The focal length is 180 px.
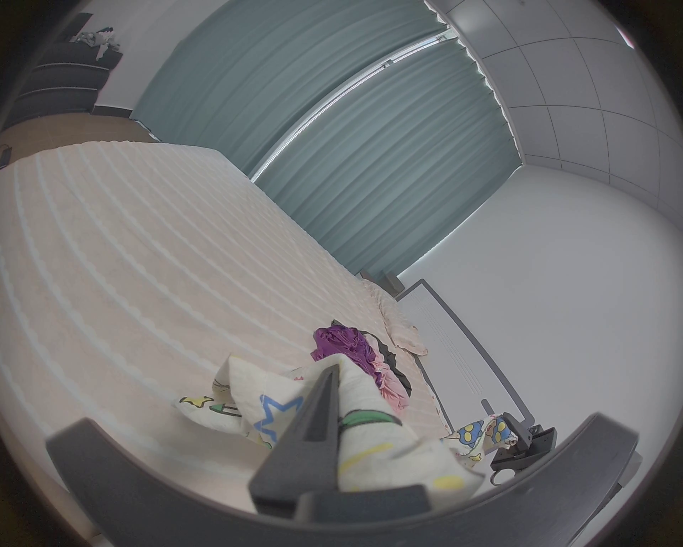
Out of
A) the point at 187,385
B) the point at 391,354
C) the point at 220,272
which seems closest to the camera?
the point at 187,385

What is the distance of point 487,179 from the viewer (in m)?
1.574

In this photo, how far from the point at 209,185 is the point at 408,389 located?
116.2 centimetres

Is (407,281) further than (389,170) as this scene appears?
Yes

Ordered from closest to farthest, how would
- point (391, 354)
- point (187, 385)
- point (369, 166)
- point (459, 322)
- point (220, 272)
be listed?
point (187, 385) → point (220, 272) → point (391, 354) → point (459, 322) → point (369, 166)

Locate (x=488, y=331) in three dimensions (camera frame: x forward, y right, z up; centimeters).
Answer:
(102.2, 101.5, -40.1)

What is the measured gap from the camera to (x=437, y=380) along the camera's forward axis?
1.048 m

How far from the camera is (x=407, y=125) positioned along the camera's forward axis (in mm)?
1285

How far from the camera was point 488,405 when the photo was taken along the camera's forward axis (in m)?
0.737

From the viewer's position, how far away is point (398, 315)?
1405 mm

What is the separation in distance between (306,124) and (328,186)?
0.547 m

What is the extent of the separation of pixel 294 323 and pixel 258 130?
1.561 metres

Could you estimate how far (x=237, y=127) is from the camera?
1153mm

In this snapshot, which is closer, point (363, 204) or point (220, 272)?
point (220, 272)

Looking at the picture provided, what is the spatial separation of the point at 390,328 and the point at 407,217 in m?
1.148

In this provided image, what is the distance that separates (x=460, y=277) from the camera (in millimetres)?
1441

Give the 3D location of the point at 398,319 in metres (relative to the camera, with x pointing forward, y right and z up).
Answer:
(1.249, 0.411, -0.333)

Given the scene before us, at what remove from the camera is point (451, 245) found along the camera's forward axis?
1.736 metres

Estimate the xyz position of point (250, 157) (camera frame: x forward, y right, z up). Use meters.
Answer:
(1.289, -0.744, 0.956)

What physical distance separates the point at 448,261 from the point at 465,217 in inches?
25.54

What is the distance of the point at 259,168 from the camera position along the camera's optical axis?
4.282ft

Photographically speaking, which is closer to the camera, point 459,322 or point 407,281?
point 459,322

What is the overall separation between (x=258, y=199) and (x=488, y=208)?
2208 millimetres
